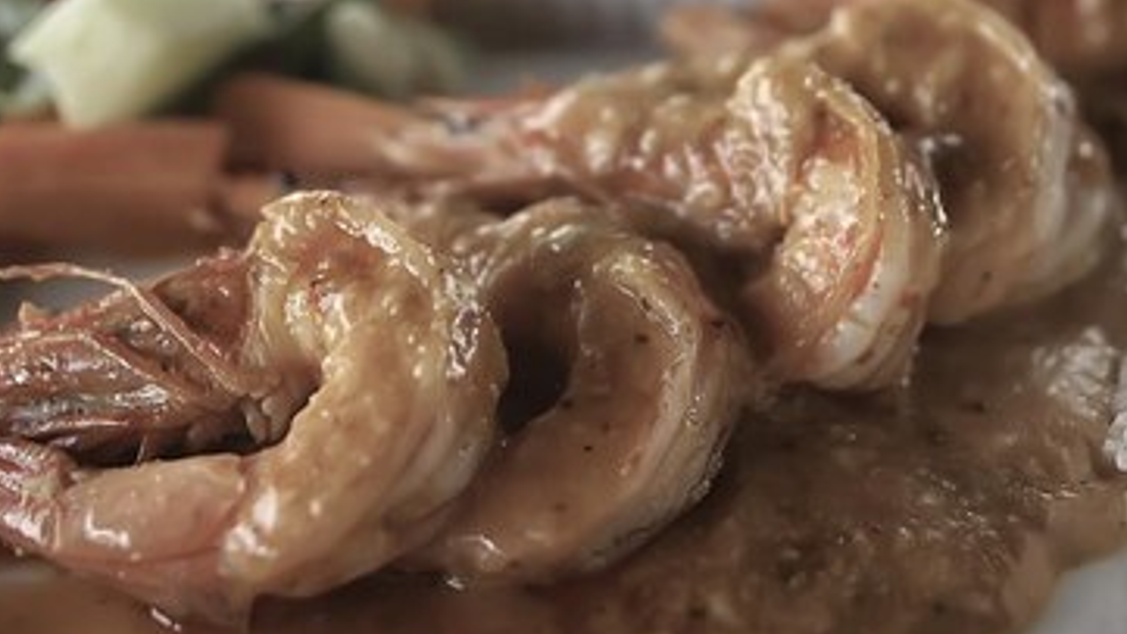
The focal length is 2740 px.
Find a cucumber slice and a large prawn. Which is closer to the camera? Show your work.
Cucumber slice: pixel (142, 32), depth ≈ 43.3 cm
Large prawn: pixel (716, 192), depth ≈ 36.4 cm
Compare the depths: 36.4 < 43.3
Answer: large prawn
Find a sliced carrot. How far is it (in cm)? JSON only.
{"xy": [82, 185], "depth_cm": 42.2}
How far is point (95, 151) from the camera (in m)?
0.423
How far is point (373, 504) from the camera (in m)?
0.316
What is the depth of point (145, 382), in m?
0.335
